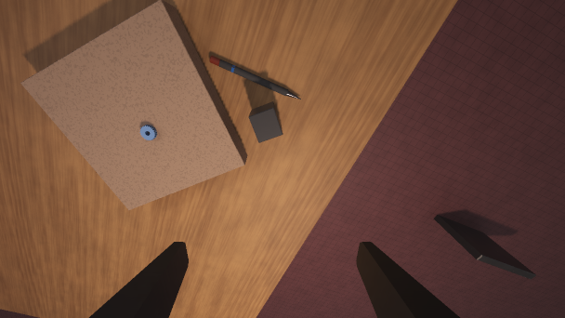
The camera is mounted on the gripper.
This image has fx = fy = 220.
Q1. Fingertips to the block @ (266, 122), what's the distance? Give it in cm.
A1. Looks like 25.0 cm.

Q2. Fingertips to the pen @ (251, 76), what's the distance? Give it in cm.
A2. Looks like 30.3 cm.

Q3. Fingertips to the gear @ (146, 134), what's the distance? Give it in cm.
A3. Looks like 31.8 cm.

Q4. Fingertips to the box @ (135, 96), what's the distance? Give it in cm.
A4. Looks like 32.7 cm.

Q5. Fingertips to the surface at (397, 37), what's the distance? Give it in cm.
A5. Looks like 36.8 cm.

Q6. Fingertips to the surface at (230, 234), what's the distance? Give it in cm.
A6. Looks like 41.1 cm.

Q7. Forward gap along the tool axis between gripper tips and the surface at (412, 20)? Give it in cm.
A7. Roughly 29.7 cm.

